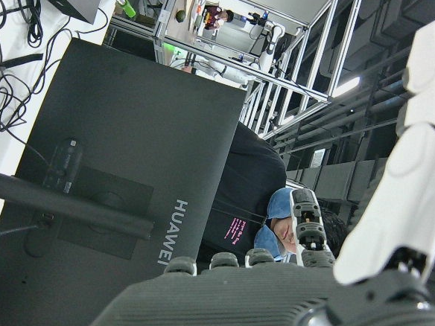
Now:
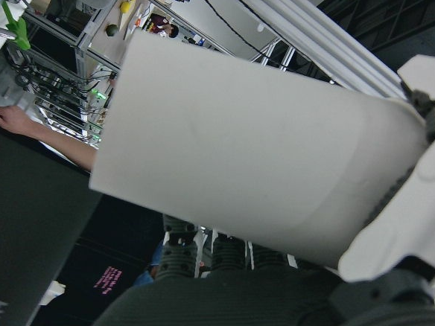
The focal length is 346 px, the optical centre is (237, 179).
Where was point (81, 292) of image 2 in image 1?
[212, 243]
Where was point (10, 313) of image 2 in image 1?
[190, 212]
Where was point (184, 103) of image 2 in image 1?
out of view
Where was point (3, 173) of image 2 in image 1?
[161, 92]
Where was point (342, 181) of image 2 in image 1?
out of view
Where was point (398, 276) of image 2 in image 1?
on the gripper
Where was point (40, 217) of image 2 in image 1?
[198, 126]
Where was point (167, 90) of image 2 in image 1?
out of view
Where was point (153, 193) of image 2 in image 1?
out of view
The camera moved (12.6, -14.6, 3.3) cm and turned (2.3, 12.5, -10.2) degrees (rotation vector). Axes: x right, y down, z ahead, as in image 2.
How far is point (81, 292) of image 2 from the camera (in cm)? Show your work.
In image 1: (212, 243)
Lens distortion: small
Without the rotation = (212, 243) rotated by (-2.3, -12.5, 10.2) degrees = (120, 248)
Disparity in y = 248 - 292 = -44 px
Pixels from centre = 248 - 179 = 69 px
Depth = (focal length * move down - pixels from centre * move ahead) / disparity = (346 * (-14.6) - 69 * 3.3) / (-44) = (-5051.6 - 227.7) / (-44) = -5279.3 / (-44) = 120.0 cm
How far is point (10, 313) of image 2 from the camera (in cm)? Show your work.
In image 1: (190, 212)
Lens distortion: small
Without the rotation = (190, 212) rotated by (-2.3, -12.5, 10.2) degrees = (103, 212)
Disparity in y = 212 - 313 = -101 px
Pixels from centre = 212 - 179 = 33 px
Depth = (focal length * move down - pixels from centre * move ahead) / disparity = (346 * (-14.6) - 33 * 3.3) / (-101) = (-5051.6 - 108.9) / (-101) = -5160.5 / (-101) = 51.1 cm
